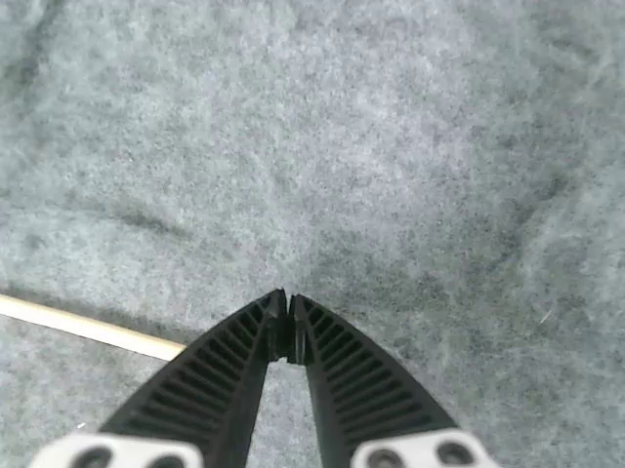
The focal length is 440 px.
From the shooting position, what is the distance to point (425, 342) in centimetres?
14.1

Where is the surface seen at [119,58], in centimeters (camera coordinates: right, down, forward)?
(-6.4, -5.6, 14.1)

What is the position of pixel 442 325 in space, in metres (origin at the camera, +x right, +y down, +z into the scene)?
(0.039, 0.029, 0.141)

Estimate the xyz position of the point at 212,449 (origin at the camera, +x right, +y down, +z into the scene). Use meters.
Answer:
(-0.019, 0.037, 0.076)

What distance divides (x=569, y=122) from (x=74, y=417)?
7.25 inches

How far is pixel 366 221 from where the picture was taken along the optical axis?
0.466ft

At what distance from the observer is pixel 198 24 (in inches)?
5.55

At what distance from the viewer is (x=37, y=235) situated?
5.51 inches

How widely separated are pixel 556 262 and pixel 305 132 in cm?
9.0

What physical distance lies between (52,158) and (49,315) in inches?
1.97

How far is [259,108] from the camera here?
0.14m

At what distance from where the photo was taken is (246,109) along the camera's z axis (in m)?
0.14

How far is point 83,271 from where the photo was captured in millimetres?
140

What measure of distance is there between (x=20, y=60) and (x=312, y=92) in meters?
0.09

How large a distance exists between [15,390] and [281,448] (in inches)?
3.44

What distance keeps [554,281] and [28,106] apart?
0.577 feet

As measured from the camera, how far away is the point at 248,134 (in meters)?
0.14

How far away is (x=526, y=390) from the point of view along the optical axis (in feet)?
0.46
